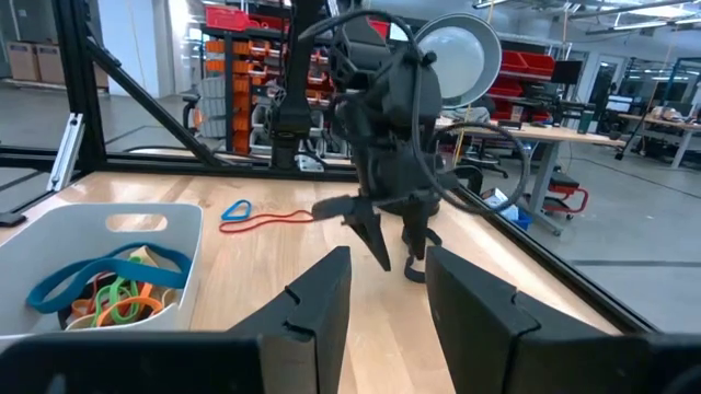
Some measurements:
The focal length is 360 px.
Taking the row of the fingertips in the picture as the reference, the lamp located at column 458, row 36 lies above it.
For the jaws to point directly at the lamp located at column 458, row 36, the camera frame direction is up.
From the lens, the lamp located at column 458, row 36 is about 45.5 cm away.
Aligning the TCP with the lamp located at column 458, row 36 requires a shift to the right.
